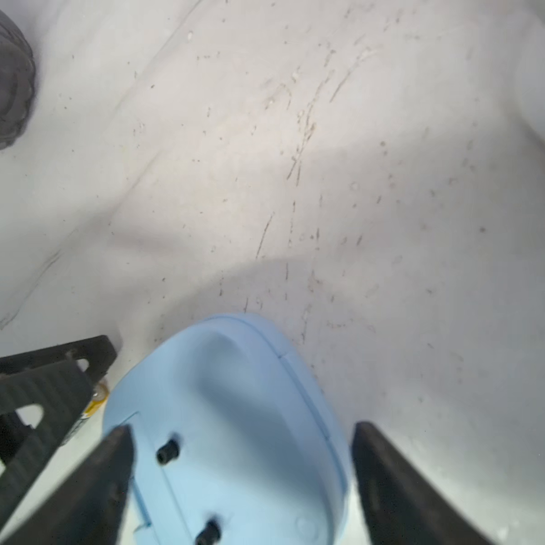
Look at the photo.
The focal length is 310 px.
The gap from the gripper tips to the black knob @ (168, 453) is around 3.8 cm.
